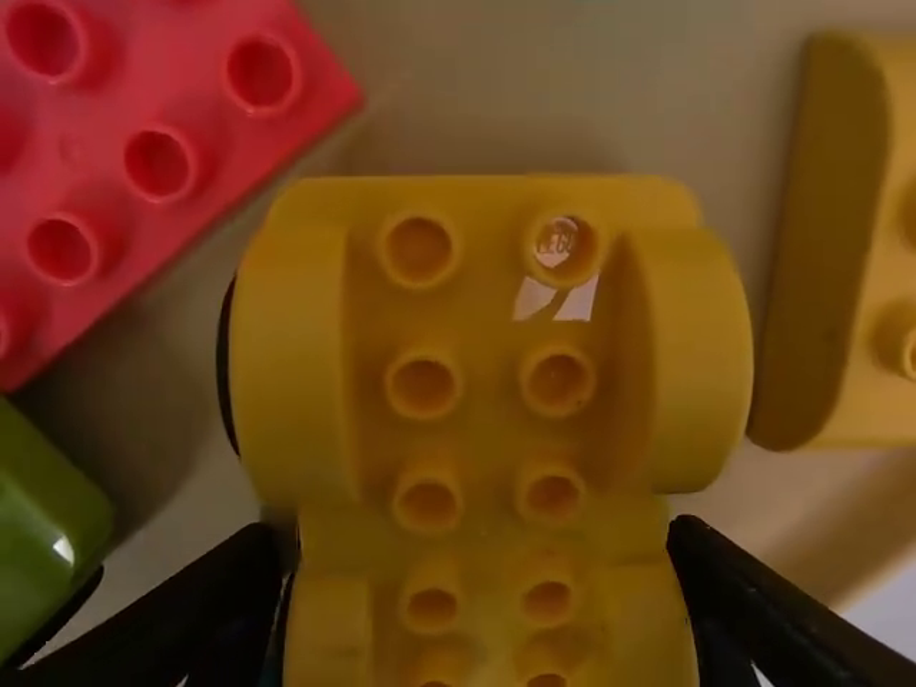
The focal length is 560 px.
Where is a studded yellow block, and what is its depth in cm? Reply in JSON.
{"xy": [487, 372], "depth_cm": 6.4}
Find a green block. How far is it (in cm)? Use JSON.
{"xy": [36, 528], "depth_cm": 7.0}
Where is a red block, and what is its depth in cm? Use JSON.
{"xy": [179, 136], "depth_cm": 6.4}
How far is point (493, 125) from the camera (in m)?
0.081
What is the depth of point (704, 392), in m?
0.057
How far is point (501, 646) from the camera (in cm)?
7.3
